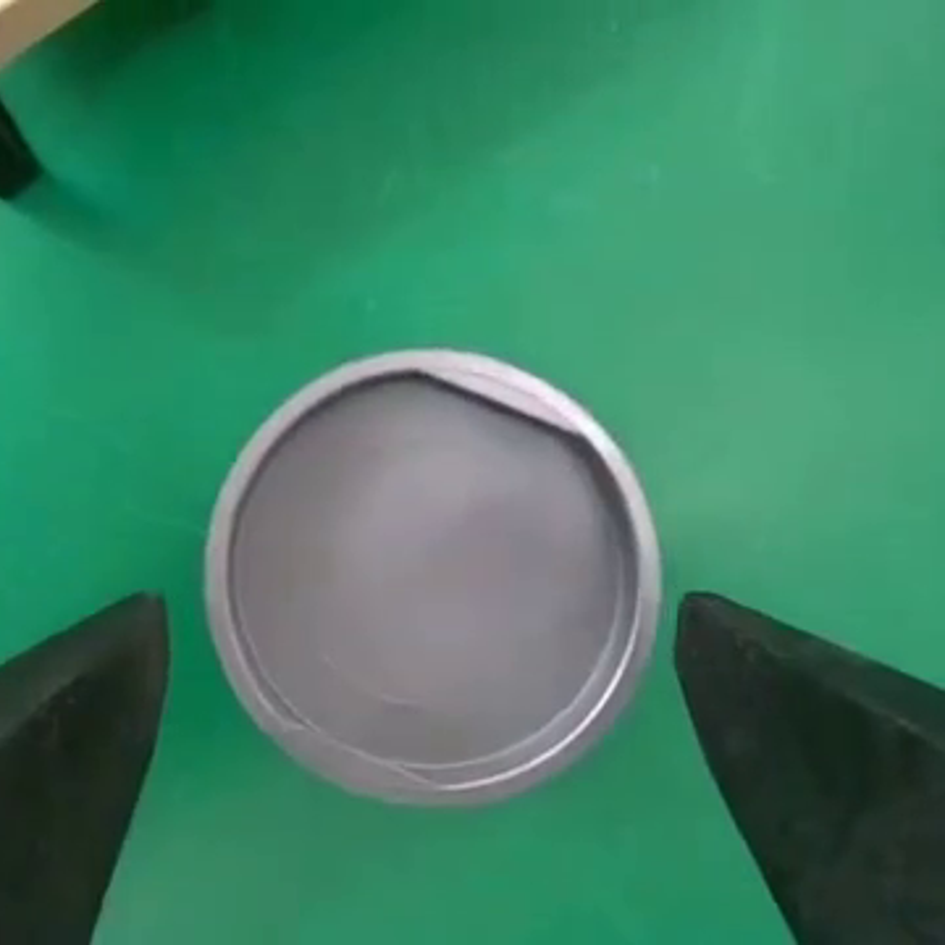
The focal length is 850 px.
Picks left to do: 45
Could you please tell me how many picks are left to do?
There are 45 picks left to do.
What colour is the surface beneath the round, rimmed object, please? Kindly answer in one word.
Green
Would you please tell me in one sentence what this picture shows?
A round, grey, rimmed object that looks like the end of a can sits on a green surface between two dark gripper fingers.
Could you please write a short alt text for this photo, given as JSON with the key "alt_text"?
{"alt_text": "A round grey metallic object with a raised rim on a green surface, between two dark gripper fingers"}
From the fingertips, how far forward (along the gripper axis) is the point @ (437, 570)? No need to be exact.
15 millimetres.
